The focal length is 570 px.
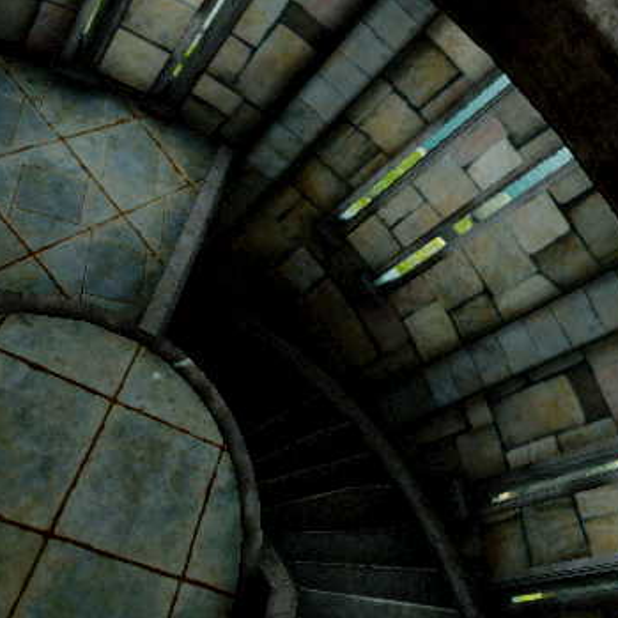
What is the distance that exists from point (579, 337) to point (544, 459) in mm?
1295

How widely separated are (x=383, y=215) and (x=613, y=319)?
2.74 metres

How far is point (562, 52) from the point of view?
2.26m

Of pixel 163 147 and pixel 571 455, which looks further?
pixel 163 147

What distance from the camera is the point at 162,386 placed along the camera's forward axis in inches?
202

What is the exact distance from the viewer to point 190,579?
4.65 metres

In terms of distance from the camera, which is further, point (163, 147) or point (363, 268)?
point (363, 268)

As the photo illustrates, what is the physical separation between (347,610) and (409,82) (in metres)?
4.91

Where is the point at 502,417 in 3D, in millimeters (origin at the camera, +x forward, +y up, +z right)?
(6182, -1134, 2120)

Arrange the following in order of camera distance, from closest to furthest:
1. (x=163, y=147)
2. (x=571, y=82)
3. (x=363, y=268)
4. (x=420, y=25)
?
(x=571, y=82)
(x=420, y=25)
(x=163, y=147)
(x=363, y=268)

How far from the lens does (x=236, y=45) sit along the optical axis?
5598 mm

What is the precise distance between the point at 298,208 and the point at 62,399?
3.59 meters

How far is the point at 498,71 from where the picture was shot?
499 cm

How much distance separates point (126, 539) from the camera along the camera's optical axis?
4517mm

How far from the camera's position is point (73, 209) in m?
5.33

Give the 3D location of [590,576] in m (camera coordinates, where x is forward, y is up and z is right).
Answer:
(5.24, -2.37, 2.56)

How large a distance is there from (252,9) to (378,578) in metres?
5.65

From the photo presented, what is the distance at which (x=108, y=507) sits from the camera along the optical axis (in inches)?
179

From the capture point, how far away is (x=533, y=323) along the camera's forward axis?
18.7 ft

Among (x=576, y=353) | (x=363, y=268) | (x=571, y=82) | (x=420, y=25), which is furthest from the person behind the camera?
(x=363, y=268)

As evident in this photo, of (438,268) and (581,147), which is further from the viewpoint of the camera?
(438,268)

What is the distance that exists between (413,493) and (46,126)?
557cm

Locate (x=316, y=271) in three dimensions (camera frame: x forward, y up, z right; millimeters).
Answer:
(7602, 544, 125)
